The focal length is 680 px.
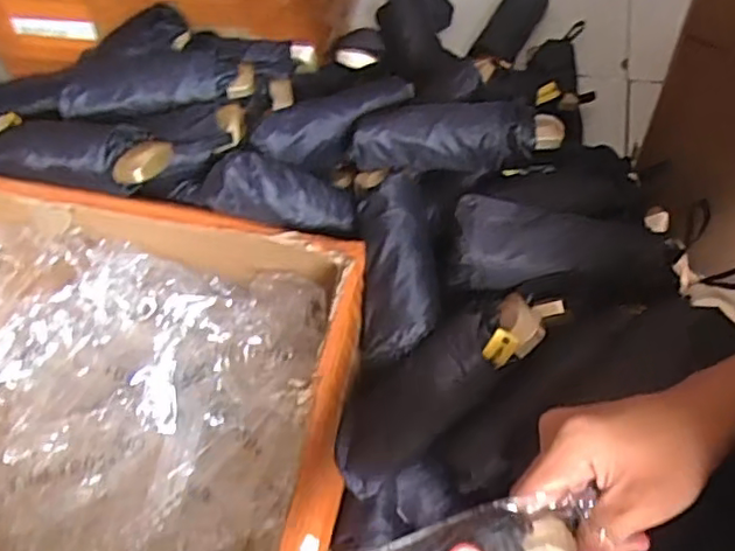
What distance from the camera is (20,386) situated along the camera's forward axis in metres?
0.647

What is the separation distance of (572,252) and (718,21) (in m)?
0.196

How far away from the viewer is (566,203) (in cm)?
54.6

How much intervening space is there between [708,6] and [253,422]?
0.498 meters

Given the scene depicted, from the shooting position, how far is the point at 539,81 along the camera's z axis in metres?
0.738

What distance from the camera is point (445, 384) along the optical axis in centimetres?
45.6

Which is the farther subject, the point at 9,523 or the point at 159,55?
the point at 159,55

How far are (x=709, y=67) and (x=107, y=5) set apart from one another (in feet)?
1.990

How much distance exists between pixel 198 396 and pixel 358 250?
0.236 m

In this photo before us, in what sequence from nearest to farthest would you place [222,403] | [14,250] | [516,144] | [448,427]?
[448,427] → [516,144] → [222,403] → [14,250]

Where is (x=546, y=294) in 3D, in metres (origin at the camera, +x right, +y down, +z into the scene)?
(0.128, 0.014, 0.479)

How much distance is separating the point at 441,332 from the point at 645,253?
158 mm

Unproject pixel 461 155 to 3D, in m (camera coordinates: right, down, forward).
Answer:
(0.077, -0.098, 0.554)

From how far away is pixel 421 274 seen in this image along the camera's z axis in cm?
50.0

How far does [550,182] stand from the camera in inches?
21.67

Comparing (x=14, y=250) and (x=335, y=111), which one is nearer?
(x=335, y=111)

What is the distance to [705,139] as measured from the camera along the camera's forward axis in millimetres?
541

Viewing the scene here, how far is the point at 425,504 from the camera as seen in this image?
496 millimetres

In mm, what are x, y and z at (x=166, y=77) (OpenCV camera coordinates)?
(-188, -185, 642)

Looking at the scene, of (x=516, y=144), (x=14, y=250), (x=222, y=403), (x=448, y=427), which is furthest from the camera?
(x=14, y=250)

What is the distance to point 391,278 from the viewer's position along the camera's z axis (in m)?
0.502

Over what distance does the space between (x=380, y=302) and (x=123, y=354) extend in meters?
0.271
